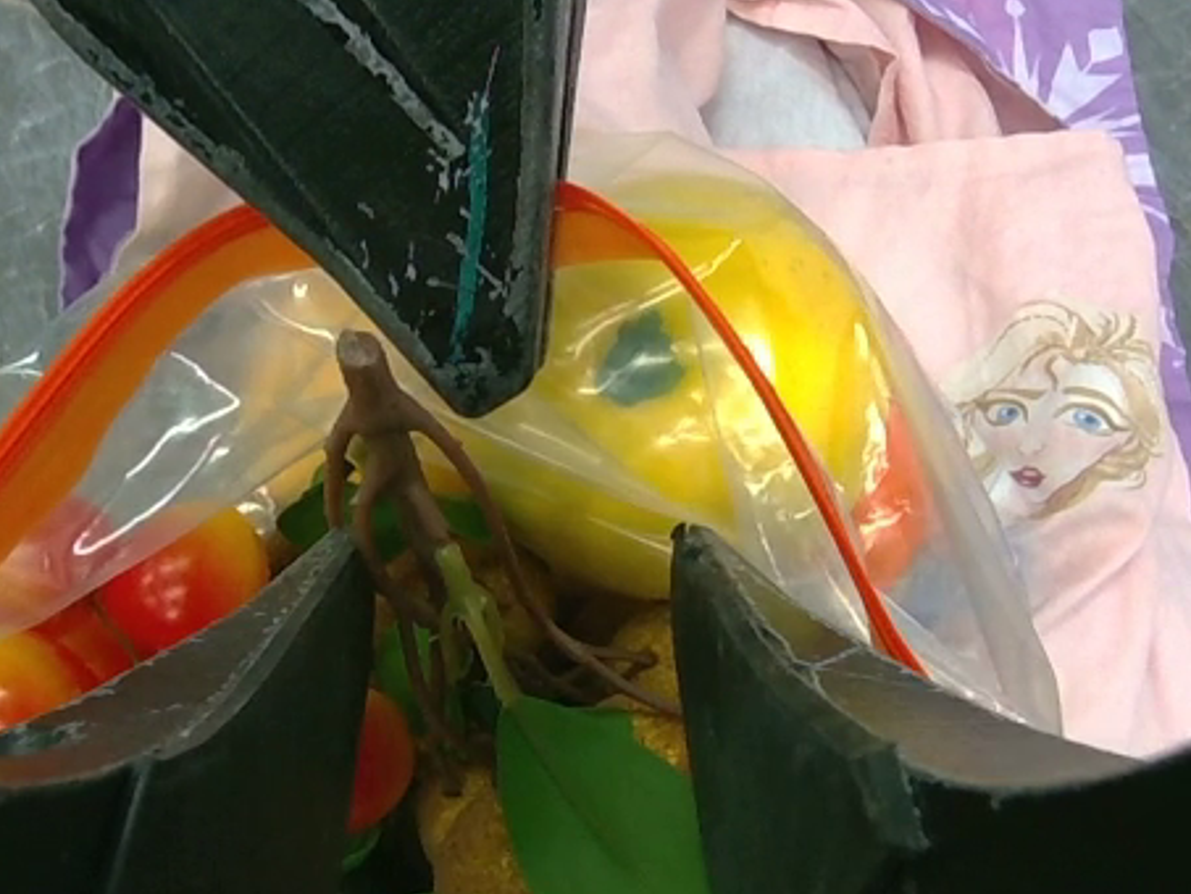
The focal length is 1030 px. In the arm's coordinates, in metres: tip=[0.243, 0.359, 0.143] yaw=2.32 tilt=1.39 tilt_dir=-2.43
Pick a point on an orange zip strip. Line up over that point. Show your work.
Orange zip strip: pixel (161, 301)
Spot straight below the gripper: (493, 601)
Offset right in the image ≈ -0.051 m
Offset up in the image ≈ 0.022 m
Image right, in the arm's axes = (cos(yaw), sin(yaw)) = (cos(2.32), sin(2.32)) = (-0.681, 0.732)
Image up, in the arm's axes = (-sin(yaw), cos(yaw)) = (-0.732, -0.681)
Move = offset right · image right + offset up · image up = -0.051 · (-0.681, 0.732) + 0.022 · (-0.732, -0.681) = (0.019, -0.052) m
Goal = tip + move = (0.243, 0.359) + (0.019, -0.052) = (0.262, 0.307) m
Length of the move = √(0.019² + (-0.052)²) = 0.055 m
Lined up to begin with (within 0.02 m)? 0.055 ≥ 0.02, so no
